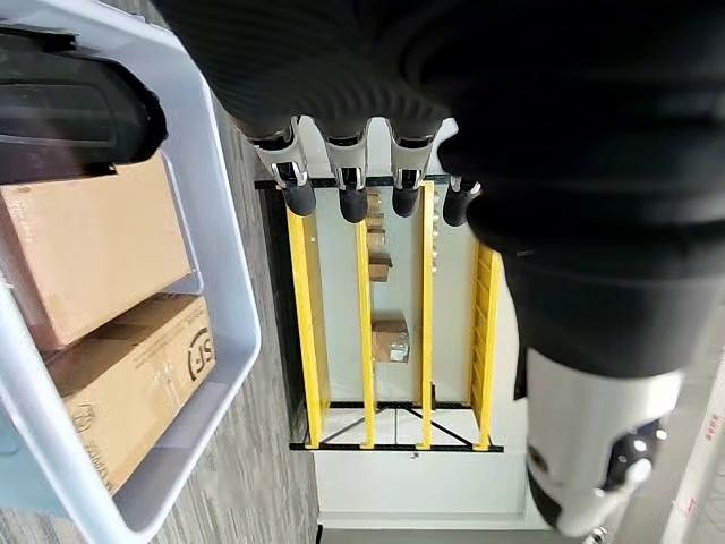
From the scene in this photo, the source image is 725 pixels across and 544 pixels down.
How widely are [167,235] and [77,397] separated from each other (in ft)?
0.650

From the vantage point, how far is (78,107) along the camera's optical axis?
11.13 inches

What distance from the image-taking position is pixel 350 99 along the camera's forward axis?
0.080 meters

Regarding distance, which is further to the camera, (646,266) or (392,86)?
(392,86)

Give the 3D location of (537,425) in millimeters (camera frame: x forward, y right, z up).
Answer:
(71, 33, -27)

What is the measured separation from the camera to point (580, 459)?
0.065 metres

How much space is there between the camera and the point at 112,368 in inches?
13.06

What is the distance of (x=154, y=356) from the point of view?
0.386m

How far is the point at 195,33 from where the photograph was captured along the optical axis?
6.6 centimetres

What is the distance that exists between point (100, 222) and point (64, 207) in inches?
1.46

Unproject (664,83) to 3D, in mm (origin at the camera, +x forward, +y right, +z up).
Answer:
(42, 35, 25)

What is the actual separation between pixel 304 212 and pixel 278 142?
6.2 centimetres

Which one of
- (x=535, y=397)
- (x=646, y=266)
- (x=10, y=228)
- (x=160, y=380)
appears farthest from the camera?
(x=160, y=380)

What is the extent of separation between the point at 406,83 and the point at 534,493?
90mm

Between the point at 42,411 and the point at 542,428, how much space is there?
298mm

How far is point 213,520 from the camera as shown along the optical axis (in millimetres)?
1113

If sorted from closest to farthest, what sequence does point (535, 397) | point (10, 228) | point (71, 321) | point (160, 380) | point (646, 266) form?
point (646, 266)
point (535, 397)
point (10, 228)
point (71, 321)
point (160, 380)

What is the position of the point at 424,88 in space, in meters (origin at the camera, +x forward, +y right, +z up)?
(0.064, 0.010, 0.037)

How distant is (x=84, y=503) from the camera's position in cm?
26.2

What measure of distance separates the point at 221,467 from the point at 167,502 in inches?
36.54

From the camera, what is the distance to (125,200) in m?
0.354

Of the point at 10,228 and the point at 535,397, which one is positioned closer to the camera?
the point at 535,397
